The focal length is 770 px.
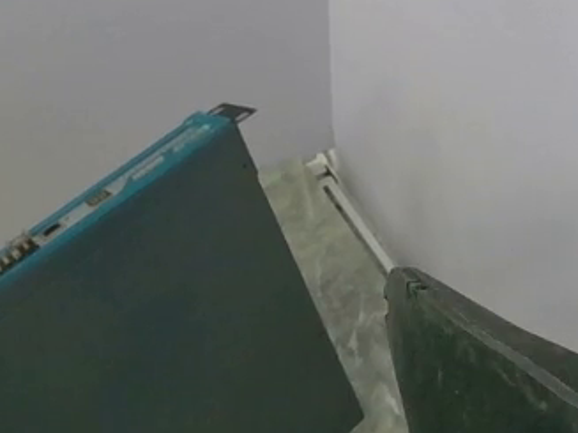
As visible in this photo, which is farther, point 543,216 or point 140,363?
point 543,216

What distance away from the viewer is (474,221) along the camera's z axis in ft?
2.14

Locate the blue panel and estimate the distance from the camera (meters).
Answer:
(128, 363), 0.496 meters

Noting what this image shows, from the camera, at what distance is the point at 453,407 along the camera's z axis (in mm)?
114

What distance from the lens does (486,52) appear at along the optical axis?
0.54 metres

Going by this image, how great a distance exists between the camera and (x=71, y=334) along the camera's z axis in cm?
46.5

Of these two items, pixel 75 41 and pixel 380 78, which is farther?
pixel 380 78

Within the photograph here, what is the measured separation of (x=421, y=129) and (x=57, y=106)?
330 mm

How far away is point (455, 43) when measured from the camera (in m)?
0.57

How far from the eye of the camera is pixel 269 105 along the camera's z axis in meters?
0.81

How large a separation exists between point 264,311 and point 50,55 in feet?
0.99

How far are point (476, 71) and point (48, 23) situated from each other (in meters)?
0.35

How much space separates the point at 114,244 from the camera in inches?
18.49

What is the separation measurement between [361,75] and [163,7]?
200 millimetres

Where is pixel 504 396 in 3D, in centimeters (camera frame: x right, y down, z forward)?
(2.5, 2.1, 9.6)

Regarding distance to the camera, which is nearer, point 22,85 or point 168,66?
point 22,85

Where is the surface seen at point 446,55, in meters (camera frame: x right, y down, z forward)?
(0.115, -0.120, 0.586)

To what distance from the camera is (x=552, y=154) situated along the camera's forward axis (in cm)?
51.7
